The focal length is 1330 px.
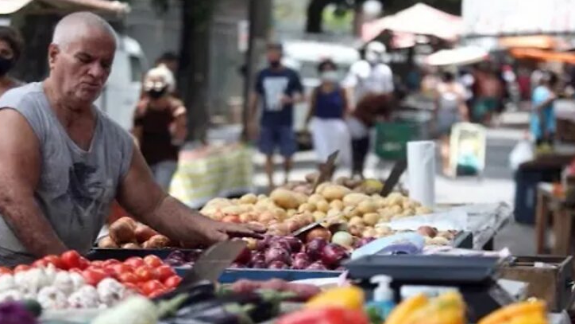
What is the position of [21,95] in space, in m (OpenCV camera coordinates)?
(-1.08, -0.27, 5.43)

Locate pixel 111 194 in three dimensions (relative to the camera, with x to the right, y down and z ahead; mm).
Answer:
(-779, 144, 5900)

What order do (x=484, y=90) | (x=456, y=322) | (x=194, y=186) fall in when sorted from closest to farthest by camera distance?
1. (x=456, y=322)
2. (x=194, y=186)
3. (x=484, y=90)

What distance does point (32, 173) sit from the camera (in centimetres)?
535

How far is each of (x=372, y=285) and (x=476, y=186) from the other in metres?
16.4

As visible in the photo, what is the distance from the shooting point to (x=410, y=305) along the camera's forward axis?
3.58 m

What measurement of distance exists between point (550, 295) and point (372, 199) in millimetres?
3131

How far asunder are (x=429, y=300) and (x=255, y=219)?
4.24 m

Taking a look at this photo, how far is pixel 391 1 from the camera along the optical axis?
2205 centimetres

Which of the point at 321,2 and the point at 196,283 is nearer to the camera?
the point at 196,283

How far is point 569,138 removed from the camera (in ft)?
62.2

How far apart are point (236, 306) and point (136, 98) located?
16360 millimetres

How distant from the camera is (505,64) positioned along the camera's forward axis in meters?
46.3

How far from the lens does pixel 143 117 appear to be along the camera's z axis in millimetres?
12990

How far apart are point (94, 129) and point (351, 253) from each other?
127cm

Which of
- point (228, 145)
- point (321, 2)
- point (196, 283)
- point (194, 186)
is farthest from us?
point (321, 2)

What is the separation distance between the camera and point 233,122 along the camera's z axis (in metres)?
27.9

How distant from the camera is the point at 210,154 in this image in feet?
47.1

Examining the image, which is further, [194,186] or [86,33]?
[194,186]

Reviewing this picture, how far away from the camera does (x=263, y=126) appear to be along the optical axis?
18.2m

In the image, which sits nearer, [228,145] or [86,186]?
[86,186]

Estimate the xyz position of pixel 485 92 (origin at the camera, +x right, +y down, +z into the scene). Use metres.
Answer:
(5.04, -1.76, 33.89)

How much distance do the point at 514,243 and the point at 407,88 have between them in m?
17.4
